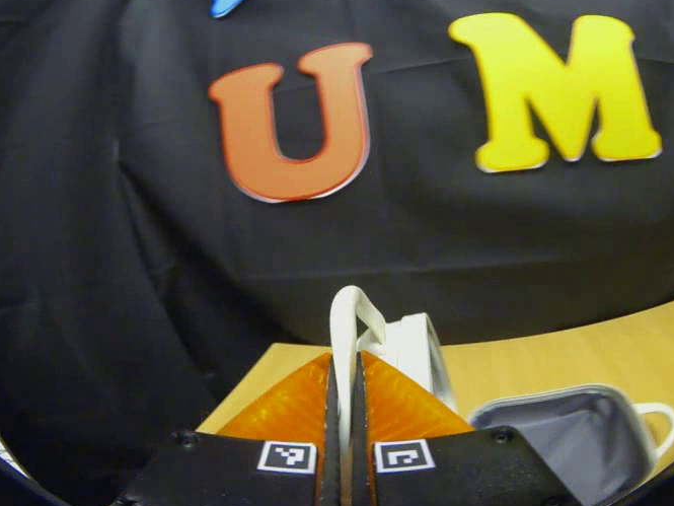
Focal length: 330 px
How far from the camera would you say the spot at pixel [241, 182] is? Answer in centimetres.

55.7

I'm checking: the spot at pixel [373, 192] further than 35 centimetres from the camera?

yes

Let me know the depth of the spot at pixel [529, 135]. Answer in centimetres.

40.8

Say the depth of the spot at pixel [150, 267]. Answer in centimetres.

59.8

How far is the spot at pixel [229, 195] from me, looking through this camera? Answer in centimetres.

57.3

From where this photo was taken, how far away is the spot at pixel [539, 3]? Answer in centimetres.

29.8

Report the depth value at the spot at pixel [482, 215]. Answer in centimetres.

47.9

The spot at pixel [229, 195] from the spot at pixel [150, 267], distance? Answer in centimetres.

25.1

